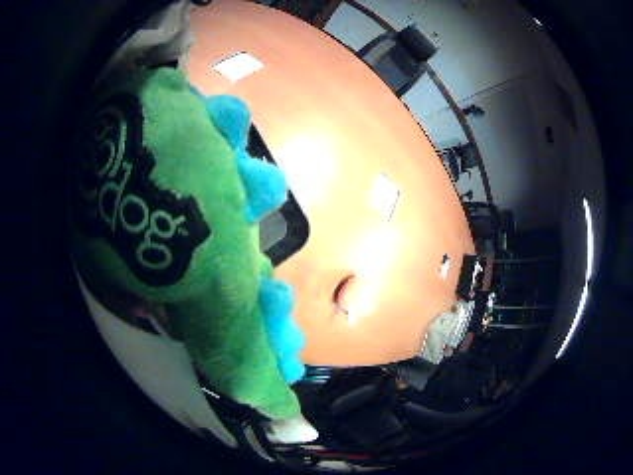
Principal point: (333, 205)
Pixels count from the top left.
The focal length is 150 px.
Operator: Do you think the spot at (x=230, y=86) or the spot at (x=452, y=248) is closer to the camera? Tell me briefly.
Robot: The spot at (x=230, y=86) is nearer the lens.
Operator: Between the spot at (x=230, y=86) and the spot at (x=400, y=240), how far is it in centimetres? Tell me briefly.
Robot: It's about 89 centimeters.
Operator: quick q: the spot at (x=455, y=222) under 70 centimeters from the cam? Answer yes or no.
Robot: No
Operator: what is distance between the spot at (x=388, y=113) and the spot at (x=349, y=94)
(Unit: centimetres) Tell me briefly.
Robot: ~27 centimeters
